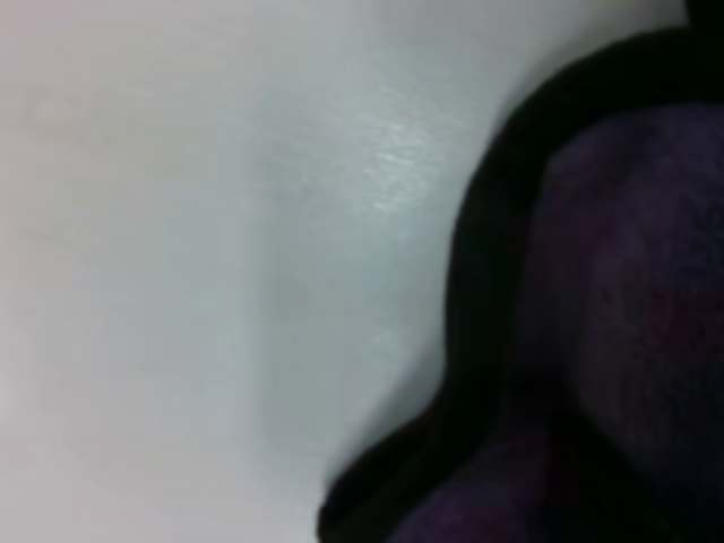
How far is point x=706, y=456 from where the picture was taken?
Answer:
About 11cm.
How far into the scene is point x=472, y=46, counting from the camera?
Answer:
Roughly 11cm.
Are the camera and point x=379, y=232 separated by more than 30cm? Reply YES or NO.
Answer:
NO.
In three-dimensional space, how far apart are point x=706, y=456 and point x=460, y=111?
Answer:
Around 7cm, point to point.
